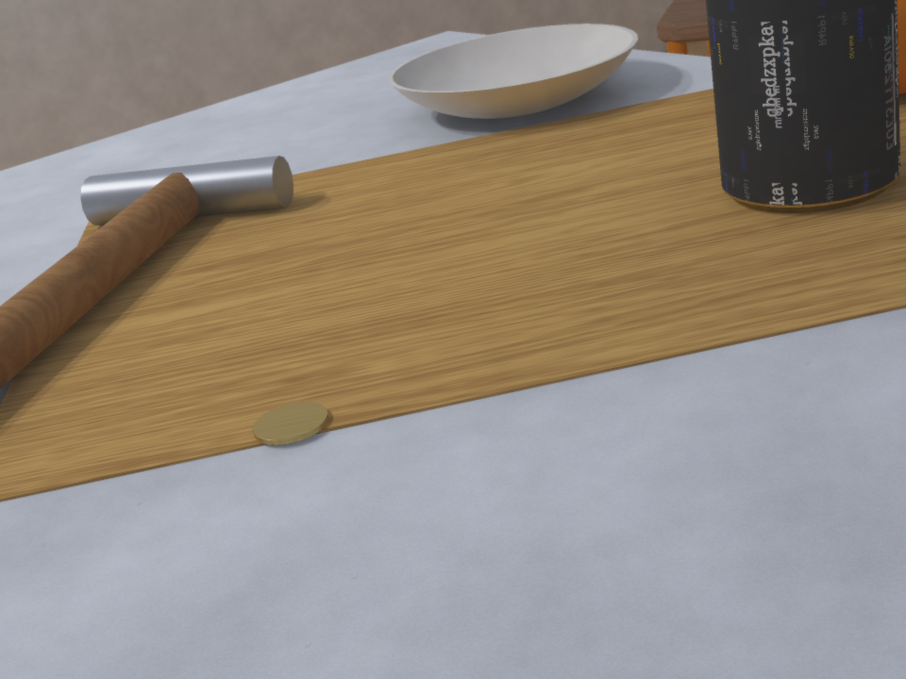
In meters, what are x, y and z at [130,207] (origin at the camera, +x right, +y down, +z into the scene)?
(-0.155, -0.063, 0.588)

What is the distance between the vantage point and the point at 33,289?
50.3 centimetres

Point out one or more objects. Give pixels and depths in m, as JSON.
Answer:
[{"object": "bowl", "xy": [514, 67], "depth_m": 0.789}]

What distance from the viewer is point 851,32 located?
0.465 meters

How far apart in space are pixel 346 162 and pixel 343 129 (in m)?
0.077

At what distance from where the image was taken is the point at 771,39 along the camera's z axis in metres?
0.470

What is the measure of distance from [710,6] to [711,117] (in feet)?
0.517

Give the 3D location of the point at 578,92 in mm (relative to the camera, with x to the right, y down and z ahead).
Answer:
(71, -141, 695)

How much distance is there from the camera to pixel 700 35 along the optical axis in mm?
1728

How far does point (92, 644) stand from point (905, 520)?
0.211m

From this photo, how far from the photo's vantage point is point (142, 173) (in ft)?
2.102

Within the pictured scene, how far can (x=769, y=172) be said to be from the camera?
495 millimetres

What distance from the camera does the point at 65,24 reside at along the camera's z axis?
2813mm

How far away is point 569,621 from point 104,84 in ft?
9.244

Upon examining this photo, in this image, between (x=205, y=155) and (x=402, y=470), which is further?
(x=205, y=155)

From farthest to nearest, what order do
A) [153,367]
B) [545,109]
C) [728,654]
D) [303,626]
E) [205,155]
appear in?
[205,155], [545,109], [153,367], [303,626], [728,654]

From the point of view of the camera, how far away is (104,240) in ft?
1.811

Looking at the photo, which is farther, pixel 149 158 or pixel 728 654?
pixel 149 158
